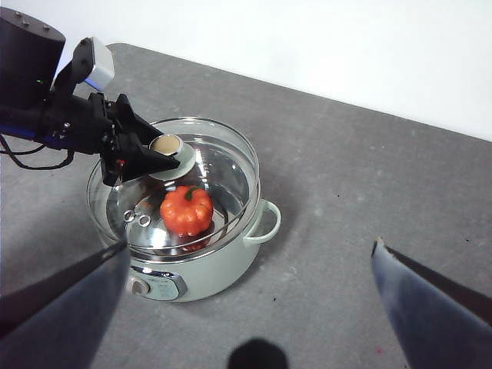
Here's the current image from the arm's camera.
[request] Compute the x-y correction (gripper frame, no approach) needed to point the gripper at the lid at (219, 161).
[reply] Left 5.2 cm / down 9.8 cm.
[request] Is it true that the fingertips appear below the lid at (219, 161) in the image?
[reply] Yep.
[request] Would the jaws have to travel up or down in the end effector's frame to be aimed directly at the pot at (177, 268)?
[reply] Down.
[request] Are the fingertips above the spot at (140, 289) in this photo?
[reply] Yep.
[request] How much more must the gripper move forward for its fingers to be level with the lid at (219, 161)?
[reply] 42.0 cm.
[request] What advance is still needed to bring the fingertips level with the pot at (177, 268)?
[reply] 25.0 cm.
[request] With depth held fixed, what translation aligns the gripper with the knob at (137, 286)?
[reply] Left 14.8 cm / down 21.5 cm.
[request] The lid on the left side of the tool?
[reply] Yep.
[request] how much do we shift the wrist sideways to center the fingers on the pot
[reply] Left 9.3 cm.
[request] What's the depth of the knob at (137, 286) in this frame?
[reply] 45.1 cm.
